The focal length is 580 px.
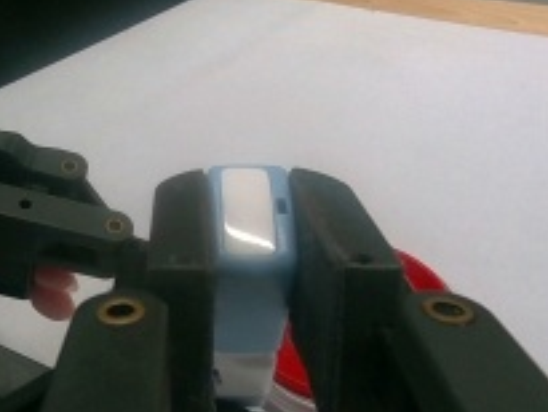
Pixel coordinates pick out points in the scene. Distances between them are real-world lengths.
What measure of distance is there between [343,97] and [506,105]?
94 mm

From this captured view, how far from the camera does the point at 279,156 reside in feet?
1.104

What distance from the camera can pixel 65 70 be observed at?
0.487 metres

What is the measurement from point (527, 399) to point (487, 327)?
0.011 metres

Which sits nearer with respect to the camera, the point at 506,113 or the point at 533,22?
the point at 506,113

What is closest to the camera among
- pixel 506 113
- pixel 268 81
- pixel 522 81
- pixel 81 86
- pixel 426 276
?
pixel 426 276

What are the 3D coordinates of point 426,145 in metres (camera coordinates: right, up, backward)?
(0.080, 0.033, -0.323)

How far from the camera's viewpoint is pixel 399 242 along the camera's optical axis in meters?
0.268

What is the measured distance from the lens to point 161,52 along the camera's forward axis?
0.486 metres

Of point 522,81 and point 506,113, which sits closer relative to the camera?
point 506,113

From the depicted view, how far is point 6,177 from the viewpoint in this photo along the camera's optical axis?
159 millimetres

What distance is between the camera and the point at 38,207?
143 millimetres

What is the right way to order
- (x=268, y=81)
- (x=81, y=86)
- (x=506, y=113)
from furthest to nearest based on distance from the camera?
(x=81, y=86), (x=268, y=81), (x=506, y=113)

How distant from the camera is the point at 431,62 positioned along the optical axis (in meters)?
0.399

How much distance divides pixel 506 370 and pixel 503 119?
300mm

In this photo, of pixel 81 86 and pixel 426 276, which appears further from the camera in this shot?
pixel 81 86

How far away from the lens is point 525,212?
0.272 m

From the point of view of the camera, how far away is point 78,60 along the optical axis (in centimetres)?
50.0

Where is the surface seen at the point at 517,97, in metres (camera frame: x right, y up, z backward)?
(0.136, 0.062, -0.349)

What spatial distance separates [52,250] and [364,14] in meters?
0.399

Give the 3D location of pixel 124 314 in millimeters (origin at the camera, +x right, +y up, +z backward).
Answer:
(-18, -13, -66)

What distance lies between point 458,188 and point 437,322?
23.6cm

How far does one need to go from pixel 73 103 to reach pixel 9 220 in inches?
12.55
